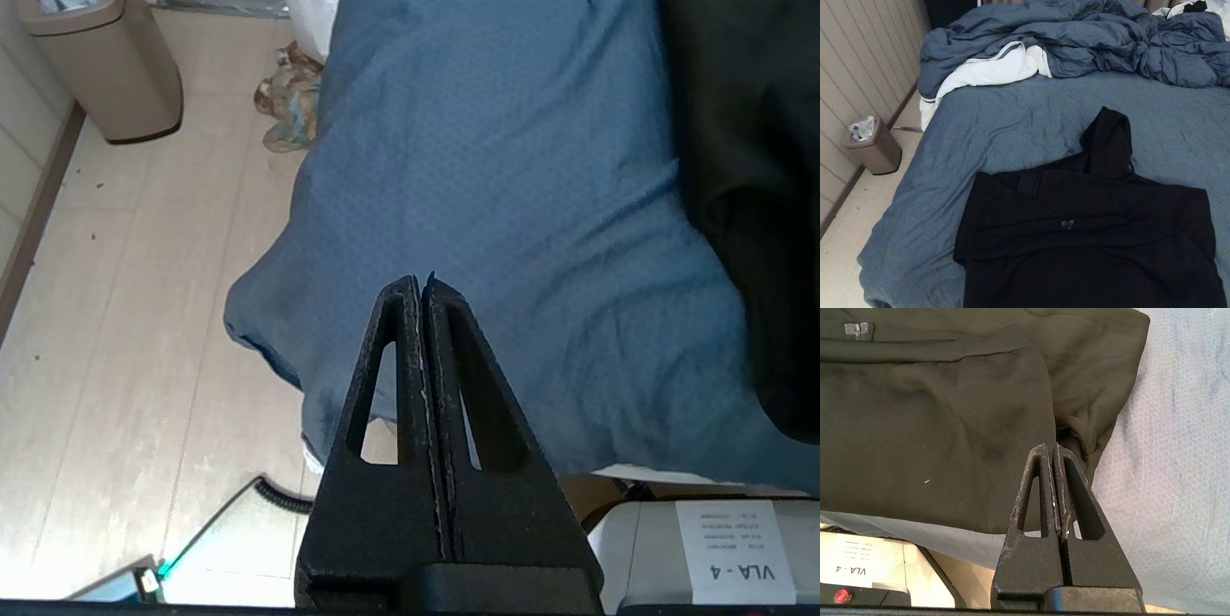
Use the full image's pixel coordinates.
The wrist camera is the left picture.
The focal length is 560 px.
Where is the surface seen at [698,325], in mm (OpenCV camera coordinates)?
(169, 11, 340)

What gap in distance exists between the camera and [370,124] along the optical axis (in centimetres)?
38.3

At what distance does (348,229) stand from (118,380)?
0.89 metres

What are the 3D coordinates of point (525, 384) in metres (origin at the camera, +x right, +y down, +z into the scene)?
(0.073, 0.049, 0.360)

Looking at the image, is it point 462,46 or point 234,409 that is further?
point 234,409

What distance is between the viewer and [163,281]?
1136 mm

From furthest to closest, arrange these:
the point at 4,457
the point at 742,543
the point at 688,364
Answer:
the point at 4,457 > the point at 742,543 > the point at 688,364

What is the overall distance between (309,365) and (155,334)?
2.652 ft

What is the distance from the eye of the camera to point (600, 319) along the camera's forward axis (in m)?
0.34

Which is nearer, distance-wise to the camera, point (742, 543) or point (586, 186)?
point (586, 186)

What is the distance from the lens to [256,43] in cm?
139.3

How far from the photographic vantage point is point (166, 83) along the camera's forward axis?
1.22 meters

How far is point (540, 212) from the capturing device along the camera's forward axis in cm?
35.2

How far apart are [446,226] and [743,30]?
0.23 m

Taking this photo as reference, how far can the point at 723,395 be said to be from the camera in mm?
361

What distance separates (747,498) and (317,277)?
0.53 m

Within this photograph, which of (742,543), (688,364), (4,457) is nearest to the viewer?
(688,364)

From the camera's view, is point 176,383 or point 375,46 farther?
point 176,383

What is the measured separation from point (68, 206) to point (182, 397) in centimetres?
57.0

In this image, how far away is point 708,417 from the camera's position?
1.222ft

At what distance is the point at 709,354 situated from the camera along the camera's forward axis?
0.35 metres

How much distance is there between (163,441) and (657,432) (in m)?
0.89

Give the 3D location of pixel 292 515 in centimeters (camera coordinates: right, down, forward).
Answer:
(-20.3, 35.6, 93.7)
